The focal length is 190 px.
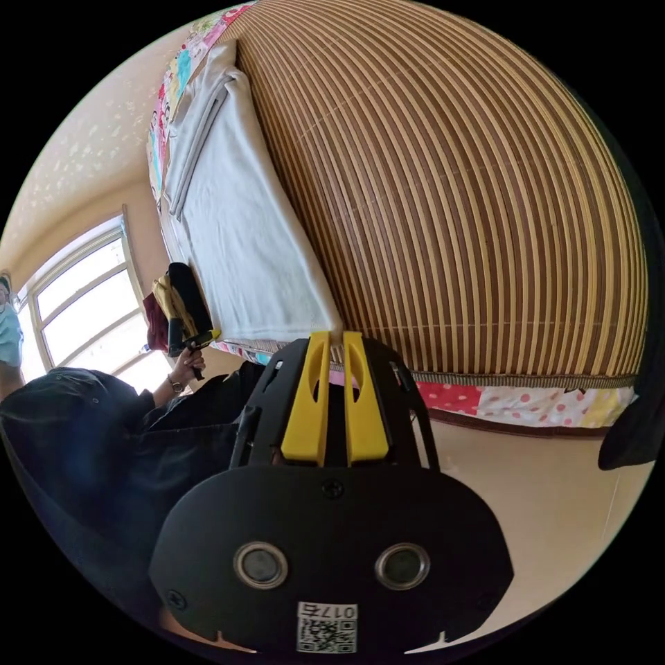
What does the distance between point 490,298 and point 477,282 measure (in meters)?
0.011

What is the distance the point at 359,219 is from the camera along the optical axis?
0.365ft

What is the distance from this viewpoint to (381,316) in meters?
0.136

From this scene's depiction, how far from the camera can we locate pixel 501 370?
0.307ft

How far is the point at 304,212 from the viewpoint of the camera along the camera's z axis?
13.7cm

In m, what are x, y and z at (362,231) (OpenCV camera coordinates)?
(0.020, -0.070, 0.114)

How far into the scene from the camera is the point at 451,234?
82 mm

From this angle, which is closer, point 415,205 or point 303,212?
point 415,205

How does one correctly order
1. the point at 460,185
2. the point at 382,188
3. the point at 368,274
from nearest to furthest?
the point at 460,185
the point at 382,188
the point at 368,274

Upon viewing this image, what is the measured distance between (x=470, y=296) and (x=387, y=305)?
0.055 metres

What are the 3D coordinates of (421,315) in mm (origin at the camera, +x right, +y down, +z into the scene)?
(57, -15, 116)

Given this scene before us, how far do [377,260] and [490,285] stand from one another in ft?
0.228

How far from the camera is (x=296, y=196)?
0.135 metres

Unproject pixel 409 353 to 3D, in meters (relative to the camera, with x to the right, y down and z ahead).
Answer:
(0.056, 0.010, 0.135)

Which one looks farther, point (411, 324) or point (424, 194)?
point (411, 324)

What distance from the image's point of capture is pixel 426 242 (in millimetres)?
93

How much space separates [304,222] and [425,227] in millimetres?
98

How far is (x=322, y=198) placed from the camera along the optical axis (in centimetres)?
12.1

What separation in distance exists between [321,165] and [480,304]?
0.139m

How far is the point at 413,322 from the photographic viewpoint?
122 mm

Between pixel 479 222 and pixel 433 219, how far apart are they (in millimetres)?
25

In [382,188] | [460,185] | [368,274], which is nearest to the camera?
[460,185]

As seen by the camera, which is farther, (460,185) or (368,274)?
(368,274)
